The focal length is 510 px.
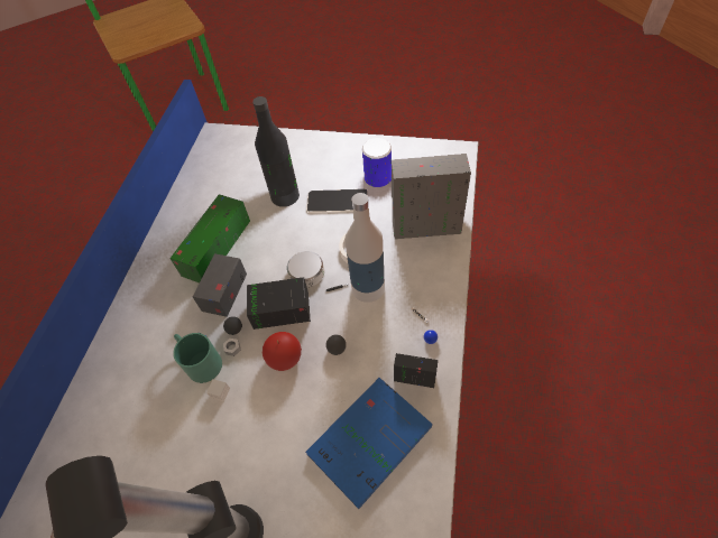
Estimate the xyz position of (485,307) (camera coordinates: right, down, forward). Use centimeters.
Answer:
(48.3, 14.8, 196.0)

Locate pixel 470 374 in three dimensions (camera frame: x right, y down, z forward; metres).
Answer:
(0.395, 0.375, 1.811)

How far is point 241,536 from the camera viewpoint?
0.838m

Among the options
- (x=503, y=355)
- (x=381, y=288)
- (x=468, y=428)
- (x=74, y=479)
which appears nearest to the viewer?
(x=74, y=479)

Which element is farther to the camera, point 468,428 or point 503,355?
point 503,355

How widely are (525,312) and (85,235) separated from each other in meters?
1.918

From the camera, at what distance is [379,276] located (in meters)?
1.086

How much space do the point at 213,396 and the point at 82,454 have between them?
0.271 metres

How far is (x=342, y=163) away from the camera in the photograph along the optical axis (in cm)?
140.8

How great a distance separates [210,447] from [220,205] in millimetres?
563

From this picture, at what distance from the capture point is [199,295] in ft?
3.647

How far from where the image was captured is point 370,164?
1279 millimetres

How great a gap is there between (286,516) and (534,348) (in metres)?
1.223

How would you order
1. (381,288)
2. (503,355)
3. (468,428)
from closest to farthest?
(381,288), (468,428), (503,355)

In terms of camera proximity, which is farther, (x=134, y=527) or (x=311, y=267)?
(x=311, y=267)

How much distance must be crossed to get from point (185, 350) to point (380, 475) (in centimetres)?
47.0

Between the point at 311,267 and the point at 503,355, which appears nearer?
the point at 311,267

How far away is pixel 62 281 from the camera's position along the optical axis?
2.160 metres

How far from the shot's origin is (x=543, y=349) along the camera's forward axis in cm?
184.8

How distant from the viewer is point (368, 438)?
96.0cm

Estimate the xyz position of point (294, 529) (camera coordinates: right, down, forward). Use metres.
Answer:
(-0.113, 0.458, 0.898)

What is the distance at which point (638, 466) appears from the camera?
160.4 centimetres

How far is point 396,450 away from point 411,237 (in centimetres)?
51.1
